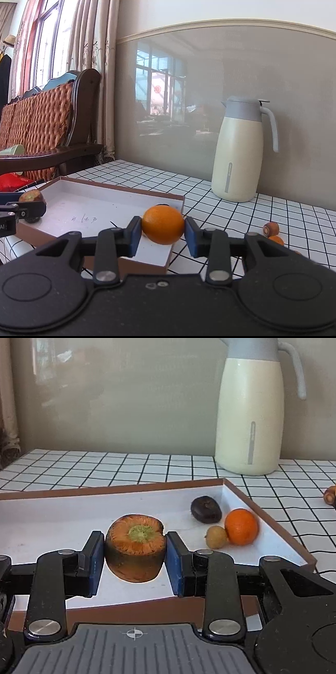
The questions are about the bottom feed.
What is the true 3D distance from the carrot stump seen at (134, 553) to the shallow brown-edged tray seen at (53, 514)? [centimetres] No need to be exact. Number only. 28
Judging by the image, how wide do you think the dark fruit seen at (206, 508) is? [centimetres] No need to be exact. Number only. 4
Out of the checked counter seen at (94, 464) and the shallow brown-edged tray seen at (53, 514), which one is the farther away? checked counter
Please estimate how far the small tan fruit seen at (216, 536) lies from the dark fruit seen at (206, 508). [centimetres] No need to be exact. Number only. 6
